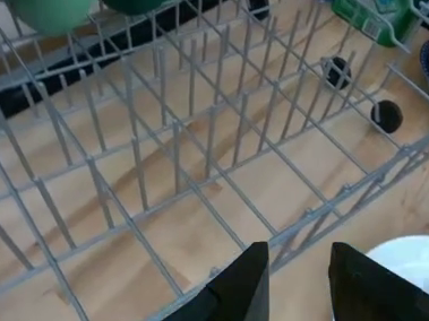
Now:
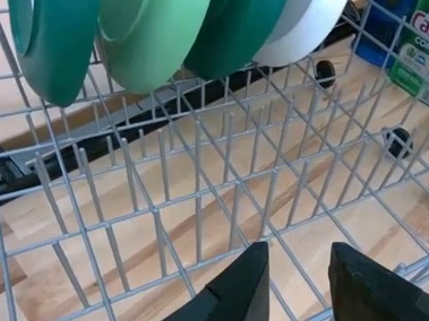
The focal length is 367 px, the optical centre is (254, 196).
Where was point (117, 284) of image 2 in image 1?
[60, 242]
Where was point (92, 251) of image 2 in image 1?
[27, 212]
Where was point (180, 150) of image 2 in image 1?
[111, 96]
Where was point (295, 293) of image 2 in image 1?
[248, 229]
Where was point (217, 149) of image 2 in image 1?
[152, 91]
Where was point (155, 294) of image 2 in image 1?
[104, 248]
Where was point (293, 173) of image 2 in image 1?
[234, 111]
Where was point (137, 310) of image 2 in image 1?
[87, 265]
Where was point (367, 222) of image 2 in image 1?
[314, 159]
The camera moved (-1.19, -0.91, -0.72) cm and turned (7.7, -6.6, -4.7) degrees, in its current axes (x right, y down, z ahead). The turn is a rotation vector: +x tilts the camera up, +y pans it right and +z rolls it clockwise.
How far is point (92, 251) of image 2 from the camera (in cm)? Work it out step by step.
In image 1: (27, 212)
Lens distortion: small
With the camera's turn undone = (27, 212) rotated by (-7.7, 6.6, 4.7) degrees = (77, 243)
Parallax in x = 77 - 92 = -15 px
Pixels from centre = 77 - 254 = -177 px
Depth = (focal length · move right - pixels from centre · move ahead) / parallax = (367 · (-1.19) - (-177) · (-0.72)) / (-15) = (-436.73 - 127.44) / (-15) = -564.17 / (-15) = 37.6 cm
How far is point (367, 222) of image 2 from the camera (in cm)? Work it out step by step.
In image 1: (314, 159)
Lens distortion: small
With the camera's turn undone = (314, 159) rotated by (-7.7, 6.6, 4.7) degrees = (359, 215)
Parallax in x = 359 - 367 = -8 px, too small to triangulate
Depth ≈ 44.0 cm
